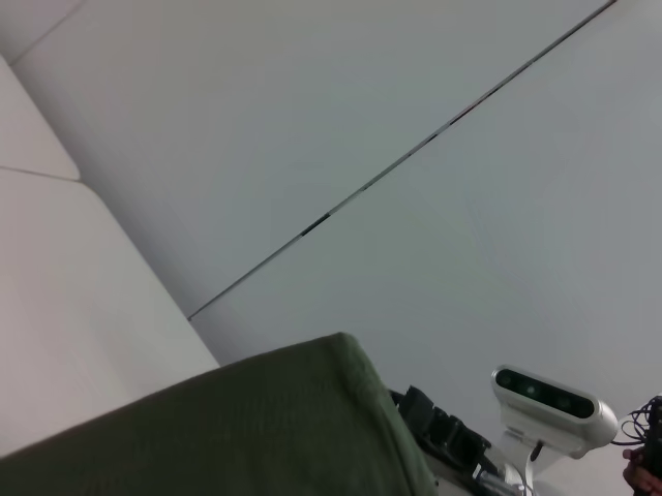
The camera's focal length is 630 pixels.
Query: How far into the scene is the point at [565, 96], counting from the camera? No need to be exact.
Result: The distance from the camera to the point at [565, 96] is 72 centimetres.
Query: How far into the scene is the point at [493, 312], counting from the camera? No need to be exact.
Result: The distance from the camera to the point at [493, 312] is 74 centimetres.
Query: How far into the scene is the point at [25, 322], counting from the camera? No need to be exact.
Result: The distance from the camera to the point at [25, 322] is 47 centimetres.
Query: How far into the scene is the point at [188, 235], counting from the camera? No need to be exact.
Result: The distance from the camera to the point at [188, 235] is 78 centimetres.
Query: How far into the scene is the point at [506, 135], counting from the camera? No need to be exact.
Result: The distance from the camera to the point at [506, 135] is 73 centimetres.
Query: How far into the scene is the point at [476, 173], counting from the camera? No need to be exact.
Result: The distance from the camera to the point at [476, 173] is 74 centimetres.
